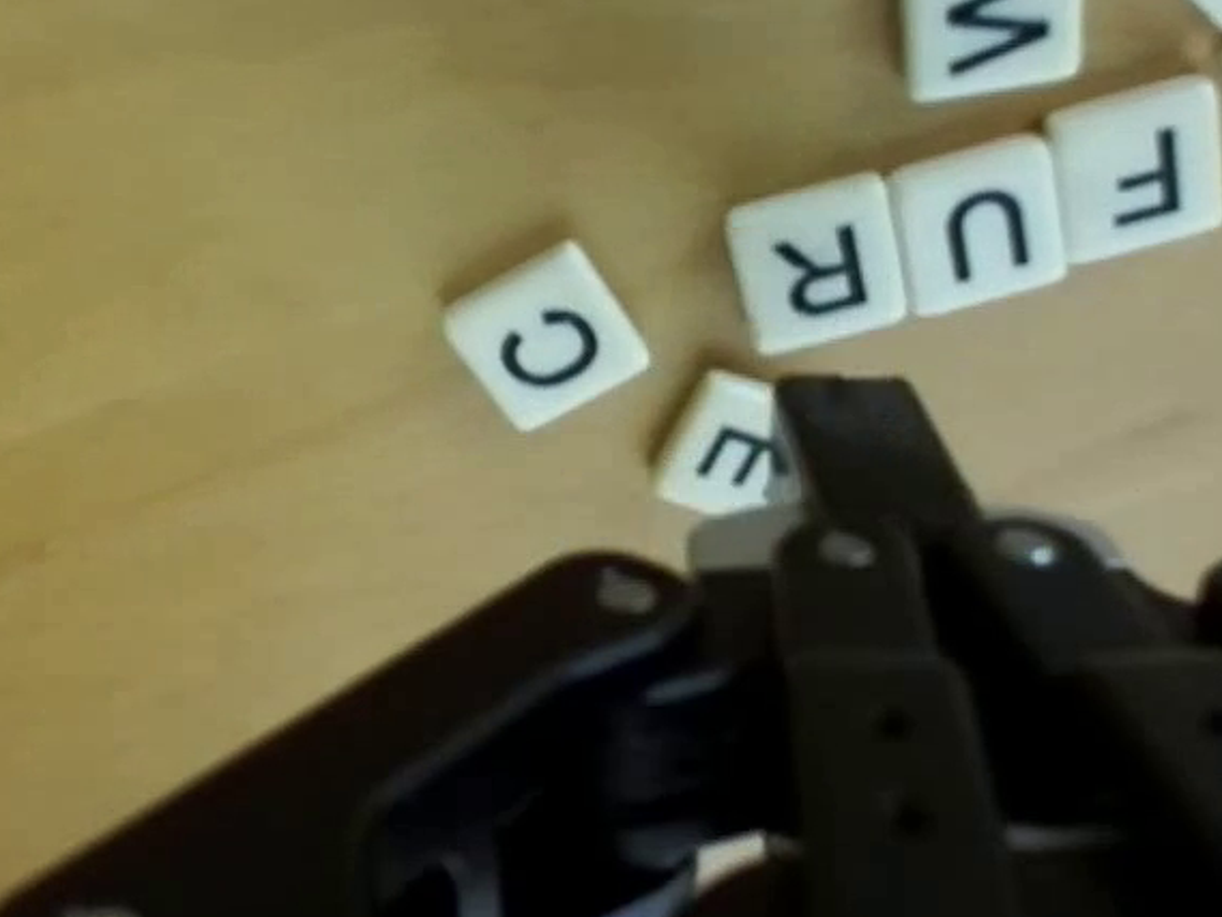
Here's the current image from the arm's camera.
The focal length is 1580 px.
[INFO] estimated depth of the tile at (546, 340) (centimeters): 18.5
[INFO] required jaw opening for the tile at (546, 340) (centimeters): 1.9
